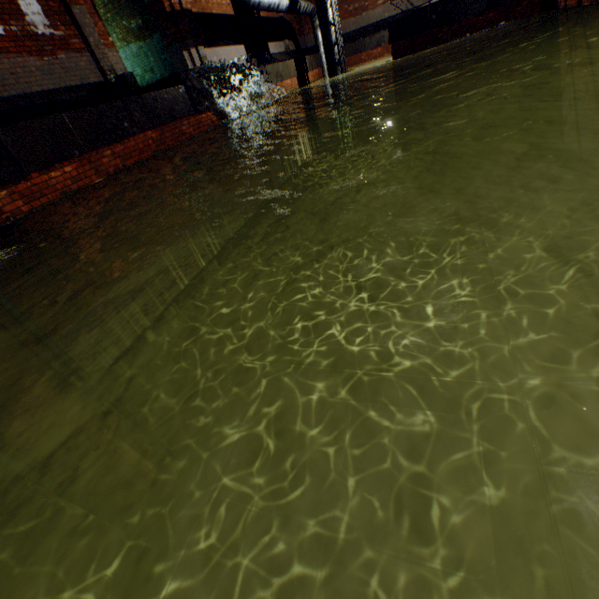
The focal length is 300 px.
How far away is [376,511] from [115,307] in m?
6.12

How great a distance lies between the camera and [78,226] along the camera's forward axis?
5.73 m

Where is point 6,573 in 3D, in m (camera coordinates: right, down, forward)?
(-3.99, 3.72, 4.07)

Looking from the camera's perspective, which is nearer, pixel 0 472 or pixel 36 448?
pixel 36 448

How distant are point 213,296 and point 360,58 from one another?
2107 centimetres

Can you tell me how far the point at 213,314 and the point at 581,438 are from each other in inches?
281

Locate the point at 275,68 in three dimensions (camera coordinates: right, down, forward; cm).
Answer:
(-103, -998, 1296)

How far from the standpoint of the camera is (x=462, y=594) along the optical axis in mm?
3188

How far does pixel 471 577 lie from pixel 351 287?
581 cm

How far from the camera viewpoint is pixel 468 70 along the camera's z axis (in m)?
11.6

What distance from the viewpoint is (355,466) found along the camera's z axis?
177 inches

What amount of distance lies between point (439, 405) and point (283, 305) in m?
4.40

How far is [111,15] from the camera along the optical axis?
1170 cm

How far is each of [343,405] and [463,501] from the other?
208 cm

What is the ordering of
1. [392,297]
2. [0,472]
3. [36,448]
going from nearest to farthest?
[36,448], [0,472], [392,297]

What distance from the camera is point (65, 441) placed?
3.75 metres

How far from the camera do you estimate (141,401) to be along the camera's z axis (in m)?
5.93

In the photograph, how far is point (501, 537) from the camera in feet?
11.1

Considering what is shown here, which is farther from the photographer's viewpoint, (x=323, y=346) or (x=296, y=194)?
(x=296, y=194)

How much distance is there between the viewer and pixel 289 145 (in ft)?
47.0

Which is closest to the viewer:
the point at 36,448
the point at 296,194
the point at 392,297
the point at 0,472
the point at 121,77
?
the point at 36,448

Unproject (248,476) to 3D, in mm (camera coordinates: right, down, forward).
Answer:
(-816, 2838, 4793)
